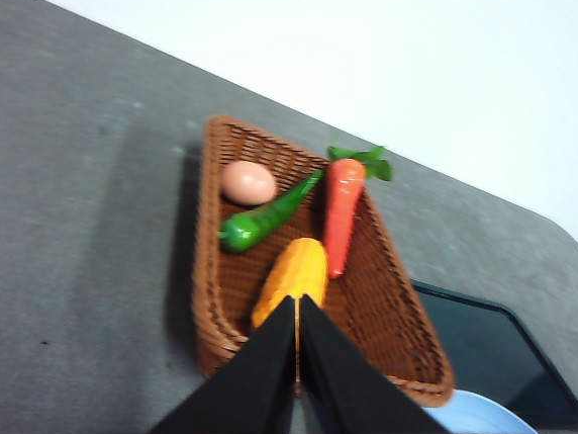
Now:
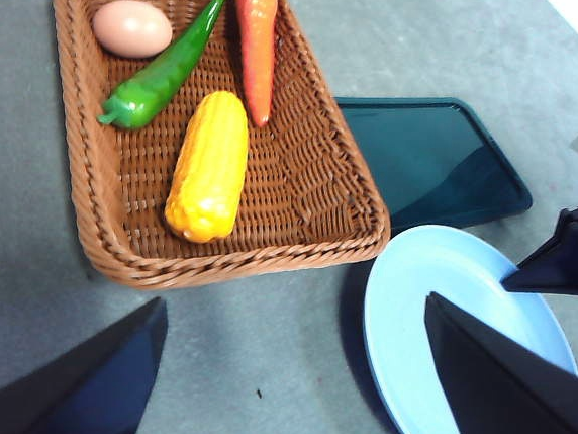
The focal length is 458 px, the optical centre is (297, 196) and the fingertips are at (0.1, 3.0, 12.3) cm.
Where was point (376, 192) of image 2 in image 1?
[440, 348]
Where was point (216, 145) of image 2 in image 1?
[303, 272]
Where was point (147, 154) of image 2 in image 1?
[237, 275]
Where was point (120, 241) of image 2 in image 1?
[225, 318]
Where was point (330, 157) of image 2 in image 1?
[396, 312]
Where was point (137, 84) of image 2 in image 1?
[248, 216]
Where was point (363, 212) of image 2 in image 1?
[427, 365]
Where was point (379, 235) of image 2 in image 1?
[443, 386]
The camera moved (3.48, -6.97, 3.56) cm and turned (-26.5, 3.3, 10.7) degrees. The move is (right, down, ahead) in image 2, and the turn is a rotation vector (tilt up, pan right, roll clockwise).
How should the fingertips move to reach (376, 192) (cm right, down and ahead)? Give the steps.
Match in image 1: (440, 348)
Lens distortion: small
With the camera's turn undone = (440, 348) rotated by (26.5, -3.3, -10.7) degrees = (413, 106)
Disparity in y = 106 - 192 = -86 px
Pixels from centre = 106 - 196 = -90 px
Depth = (focal length * move down - pixels from centre * move ahead) / disparity = (458 * (-6.97) - (-90) * 3.56) / (-86) = (-3192.26 - (-320.4)) / (-86) = -2871.86 / (-86) = 33.4 cm
Right of the camera = (x - centre x) * depth / focal length = (376 - 297) * 33.4 / 458 = 5.8 cm
Down from the camera = (y - centre y) * depth / focal length = (192 - 196) * 33.4 / 458 = -0.3 cm
Offset = (right, down, depth) - fingertips = (5.8, -0.3, 33.4) - (0.1, 3.0, 12.3) = (5.7, -3.3, 21.1) cm
Between the fingers? no
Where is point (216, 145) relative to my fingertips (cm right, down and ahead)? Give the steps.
Match in image 1: (303, 272)
Lens distortion: small
With the camera's turn undone = (303, 272) rotated by (26.5, -3.3, -10.7) degrees = (270, 57)
Disparity in y = 57 - 145 = -88 px
Pixels from centre = 57 - 196 = -139 px
Depth = (focal length * move down - pixels from centre * move ahead) / disparity = (458 * (-6.97) - (-139) * 3.56) / (-88) = (-3192.26 - (-494.84)) / (-88) = -2697.42 / (-88) = 30.7 cm
Right of the camera = (x - centre x) * depth / focal length = (216 - 297) * 30.7 / 458 = -5.4 cm
Down from the camera = (y - centre y) * depth / focal length = (145 - 196) * 30.7 / 458 = -3.4 cm
Offset = (right, down, depth) - fingertips = (-5.4, -3.4, 30.7) - (0.1, 3.0, 12.3) = (-5.5, -6.4, 18.4) cm
Between the fingers? no
